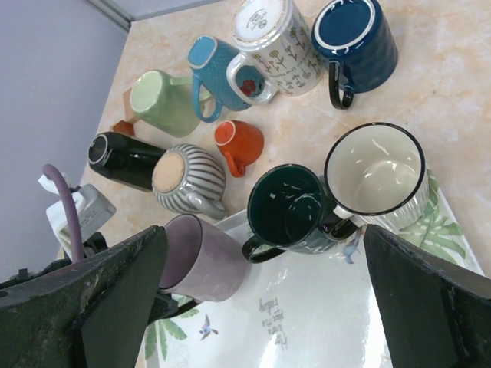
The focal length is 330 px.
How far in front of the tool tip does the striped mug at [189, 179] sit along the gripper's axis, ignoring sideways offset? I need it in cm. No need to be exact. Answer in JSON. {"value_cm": 21}
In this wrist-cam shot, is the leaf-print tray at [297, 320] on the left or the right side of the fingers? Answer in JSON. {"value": "right"}
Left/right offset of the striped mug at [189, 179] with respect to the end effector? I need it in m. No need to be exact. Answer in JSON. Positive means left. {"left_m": 0.11}
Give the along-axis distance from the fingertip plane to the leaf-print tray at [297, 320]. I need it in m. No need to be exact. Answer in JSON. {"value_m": 0.05}
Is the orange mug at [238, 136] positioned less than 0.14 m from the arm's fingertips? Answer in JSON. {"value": false}
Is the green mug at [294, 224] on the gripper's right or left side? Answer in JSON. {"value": "right"}
